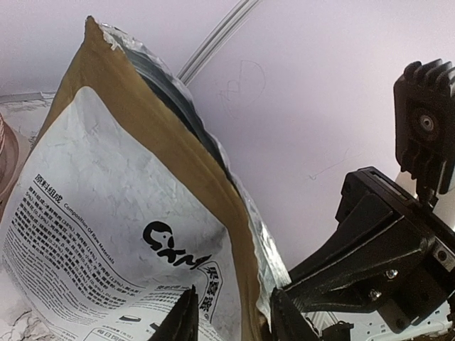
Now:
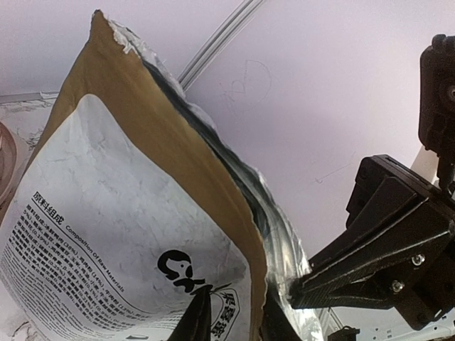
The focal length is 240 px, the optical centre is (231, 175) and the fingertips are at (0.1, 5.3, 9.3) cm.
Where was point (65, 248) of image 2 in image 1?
[63, 225]
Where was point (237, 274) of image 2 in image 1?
[215, 244]
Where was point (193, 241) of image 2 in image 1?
[173, 213]
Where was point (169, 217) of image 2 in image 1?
[152, 190]
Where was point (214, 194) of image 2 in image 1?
[190, 166]
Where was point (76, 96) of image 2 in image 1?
[73, 89]
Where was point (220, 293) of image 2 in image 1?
[204, 267]
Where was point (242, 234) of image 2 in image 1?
[219, 202]
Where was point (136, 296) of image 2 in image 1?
[124, 267]
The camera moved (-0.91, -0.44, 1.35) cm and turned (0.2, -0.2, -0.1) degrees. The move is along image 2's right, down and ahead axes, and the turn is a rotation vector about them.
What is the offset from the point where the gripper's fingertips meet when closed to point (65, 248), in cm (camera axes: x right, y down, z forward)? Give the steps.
Match in image 1: (63, 225)
Lens distortion: too large to triangulate
Estimated depth ≈ 9.3 cm
Right of the camera ≈ -8.0 cm
Down from the camera ≈ 3.5 cm
Offset = (right, down, depth) - fingertips = (-8.0, 3.5, 9.3) - (0.1, 5.3, 9.3) = (-8.1, -1.8, 0.0) cm
Is that point where the fingertips would close? no
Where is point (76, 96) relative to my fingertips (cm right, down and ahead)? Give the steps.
Match in image 1: (73, 89)
Lens distortion: too large to triangulate
Estimated depth ≈ 7.7 cm
Right of the camera ≈ -6.1 cm
Down from the camera ≈ -3.1 cm
Offset = (right, down, depth) - fingertips = (-6.1, -3.1, 7.7) - (0.1, 5.3, 9.3) = (-6.2, -8.4, -1.6) cm
Is that point where the fingertips would close? no
